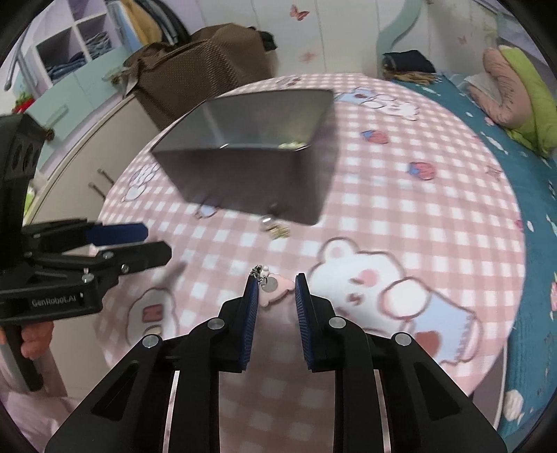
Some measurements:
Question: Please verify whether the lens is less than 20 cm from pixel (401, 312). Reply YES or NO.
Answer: YES

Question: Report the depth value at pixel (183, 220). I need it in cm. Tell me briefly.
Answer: 19.6 cm or so.

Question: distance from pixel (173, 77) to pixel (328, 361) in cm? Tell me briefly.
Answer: Close to 101.1 cm.

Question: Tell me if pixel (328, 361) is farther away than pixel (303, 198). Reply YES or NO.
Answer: NO

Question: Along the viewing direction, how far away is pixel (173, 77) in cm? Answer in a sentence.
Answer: I'd estimate 65.8 cm.

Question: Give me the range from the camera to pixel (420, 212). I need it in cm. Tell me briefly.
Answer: Approximately 14.3 cm.

